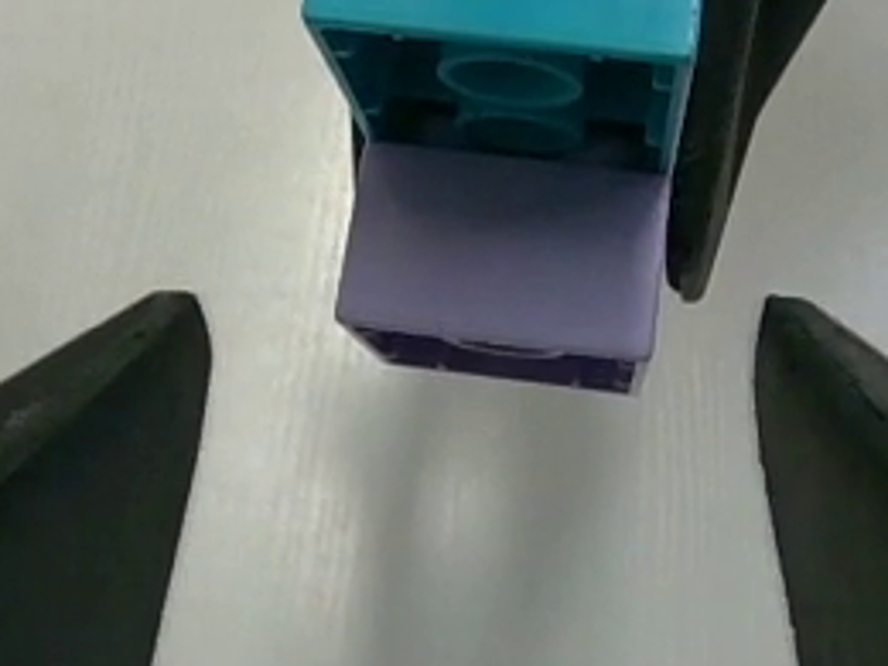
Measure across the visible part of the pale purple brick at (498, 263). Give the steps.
Physical span: about 3.1 cm
Endpoints: (351, 244), (659, 284)
Span in the image = sqrt((659 - 351)^2 + (284 - 244)^2) = 311 px
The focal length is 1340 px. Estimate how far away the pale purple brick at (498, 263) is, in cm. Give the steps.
Distance = focal length * physical span / span in the image = 1340 * 3.1 / 311 = 13.4 cm
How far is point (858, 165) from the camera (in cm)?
47.7
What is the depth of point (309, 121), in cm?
45.9
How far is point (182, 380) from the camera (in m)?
0.144
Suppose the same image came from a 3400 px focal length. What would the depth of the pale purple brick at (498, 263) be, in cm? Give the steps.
Distance = focal length * physical span / span in the image = 3400 * 3.1 / 311 = 33.9 cm
